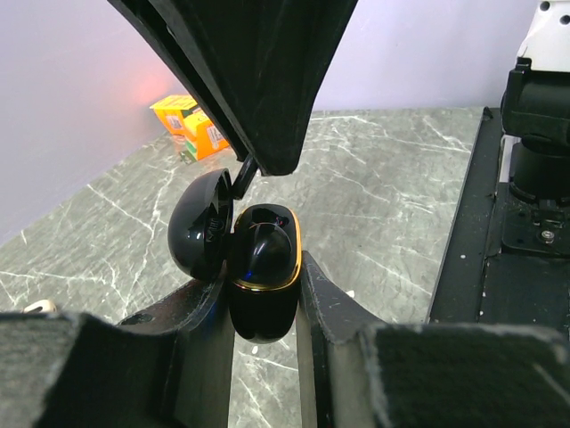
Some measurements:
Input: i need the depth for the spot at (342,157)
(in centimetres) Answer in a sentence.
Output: The spot at (342,157) lies at roughly 55.6 centimeters from the camera.
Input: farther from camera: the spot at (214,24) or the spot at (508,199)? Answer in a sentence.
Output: Out of the spot at (214,24) and the spot at (508,199), the one further from the camera is the spot at (508,199).
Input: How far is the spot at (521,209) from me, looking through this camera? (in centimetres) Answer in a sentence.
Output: The spot at (521,209) appears at a camera distance of 36.0 centimeters.
